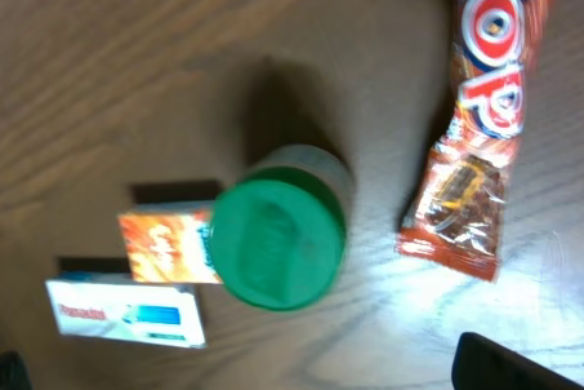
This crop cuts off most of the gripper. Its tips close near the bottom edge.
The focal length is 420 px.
Can you see if the packet located at 451,224 is left of the fingertips? Yes or no?
no
Give the lateral move that would center the gripper on the rounded labelled container located at 282,213. Use a full sentence.
The lateral move that lines the hand up with the rounded labelled container located at 282,213 is 22 millimeters right.
If the gripper moves 200 millimeters in the direction it points, is it still short of the packet located at 451,224, or not? Yes or no?
no
What's the approach-axis offset to the rounded labelled container located at 282,213 from the fingertips? Use a full sentence.
The approach depth from the fingertips to the rounded labelled container located at 282,213 is about 97 millimeters.
